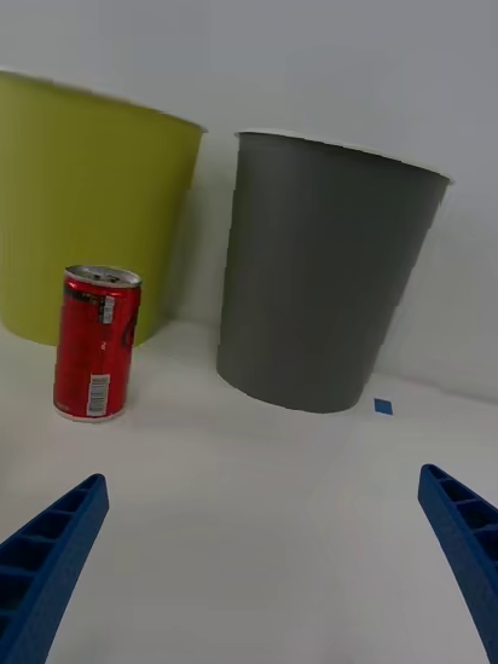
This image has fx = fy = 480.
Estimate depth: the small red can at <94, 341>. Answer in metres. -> 0.322 meters
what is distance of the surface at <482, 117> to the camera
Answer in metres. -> 0.489 meters
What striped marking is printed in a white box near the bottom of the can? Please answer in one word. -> Barcode
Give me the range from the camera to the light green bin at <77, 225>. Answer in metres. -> 0.423 meters
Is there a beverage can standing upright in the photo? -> Yes, a beverage can is standing upright.
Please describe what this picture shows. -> The picture shows a yellow-green bin, a dark gray bin and a red can on a white surface against a pale wall, with blue gripper fingers at the lower edges.
